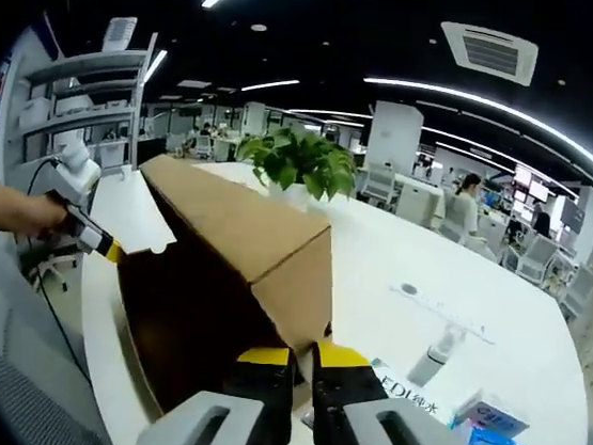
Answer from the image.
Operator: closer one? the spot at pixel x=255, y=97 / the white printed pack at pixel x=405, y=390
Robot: The white printed pack at pixel x=405, y=390.
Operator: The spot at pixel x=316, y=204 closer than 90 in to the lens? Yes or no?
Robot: Yes.
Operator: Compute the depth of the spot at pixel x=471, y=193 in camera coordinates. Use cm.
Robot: 177.3 cm.
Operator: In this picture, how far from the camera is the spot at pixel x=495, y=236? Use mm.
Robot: 2018 mm.
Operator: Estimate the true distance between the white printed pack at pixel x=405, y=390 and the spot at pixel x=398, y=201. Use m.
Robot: 3.145 m.
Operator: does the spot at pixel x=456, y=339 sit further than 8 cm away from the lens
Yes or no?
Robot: Yes.
